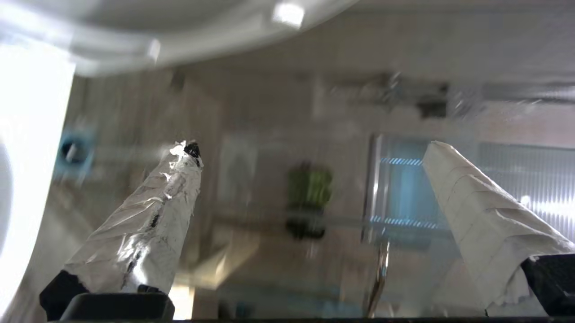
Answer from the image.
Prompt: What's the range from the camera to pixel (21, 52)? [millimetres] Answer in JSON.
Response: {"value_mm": 415}

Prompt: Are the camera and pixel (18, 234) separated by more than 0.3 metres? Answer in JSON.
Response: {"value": true}

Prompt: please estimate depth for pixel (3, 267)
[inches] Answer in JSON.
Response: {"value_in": 16.0}

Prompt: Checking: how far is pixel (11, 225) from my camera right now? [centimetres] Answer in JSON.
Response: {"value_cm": 41.7}

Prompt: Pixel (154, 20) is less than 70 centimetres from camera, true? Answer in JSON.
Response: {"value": true}

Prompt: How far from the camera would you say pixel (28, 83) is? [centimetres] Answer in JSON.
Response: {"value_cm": 42.7}

